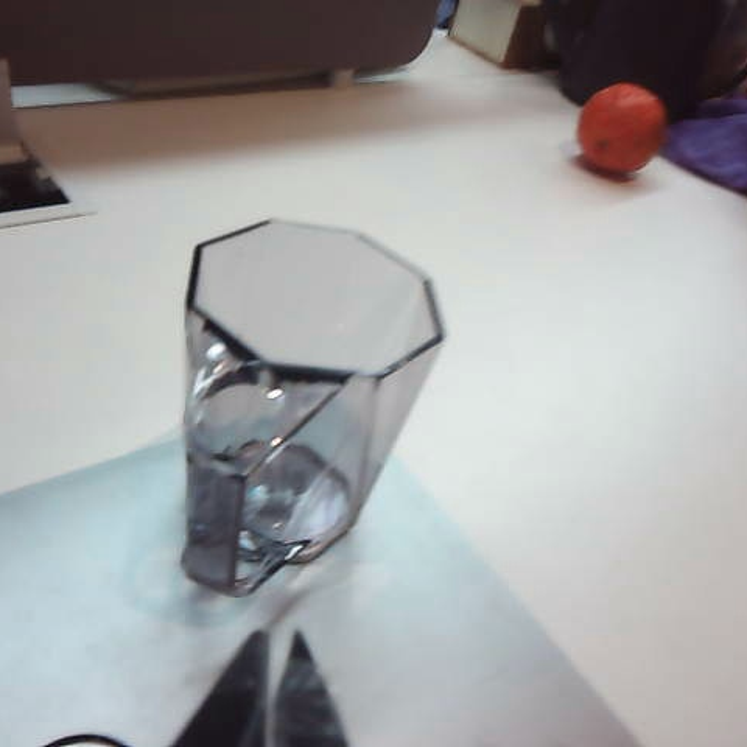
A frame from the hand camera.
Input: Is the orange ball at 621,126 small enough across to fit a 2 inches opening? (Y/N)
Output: N
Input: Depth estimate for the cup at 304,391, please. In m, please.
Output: 0.191 meters
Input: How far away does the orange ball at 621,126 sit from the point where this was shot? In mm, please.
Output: 619 millimeters
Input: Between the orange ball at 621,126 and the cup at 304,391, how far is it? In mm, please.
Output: 543 millimeters
